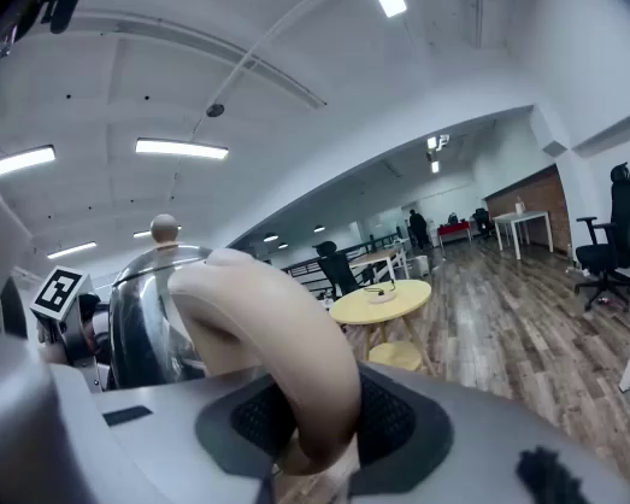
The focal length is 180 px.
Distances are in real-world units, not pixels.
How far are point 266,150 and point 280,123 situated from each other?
72.7cm

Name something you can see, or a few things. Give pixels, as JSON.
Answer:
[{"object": "curved beige handle", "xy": [284, 334]}]

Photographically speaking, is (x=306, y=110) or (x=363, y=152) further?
(x=306, y=110)

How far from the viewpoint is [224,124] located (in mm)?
2639

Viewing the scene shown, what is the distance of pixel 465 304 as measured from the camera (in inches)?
66.62

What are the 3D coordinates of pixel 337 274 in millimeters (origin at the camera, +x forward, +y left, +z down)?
(2114, -269, 261)

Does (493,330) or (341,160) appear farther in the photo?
(341,160)

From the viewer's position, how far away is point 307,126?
2943mm

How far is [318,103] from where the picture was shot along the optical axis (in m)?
2.604

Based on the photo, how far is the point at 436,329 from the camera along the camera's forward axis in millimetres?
1482

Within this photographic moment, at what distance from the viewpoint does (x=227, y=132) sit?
9.210 ft

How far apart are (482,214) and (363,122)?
465.6 centimetres

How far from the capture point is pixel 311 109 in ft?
9.244

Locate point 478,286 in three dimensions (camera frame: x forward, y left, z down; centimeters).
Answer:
(196.7, -229.4, 43.7)

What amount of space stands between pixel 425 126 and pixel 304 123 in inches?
80.40

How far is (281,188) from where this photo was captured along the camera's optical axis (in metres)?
3.516

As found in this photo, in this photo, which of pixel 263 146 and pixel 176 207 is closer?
pixel 263 146

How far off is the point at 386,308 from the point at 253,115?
3452 mm
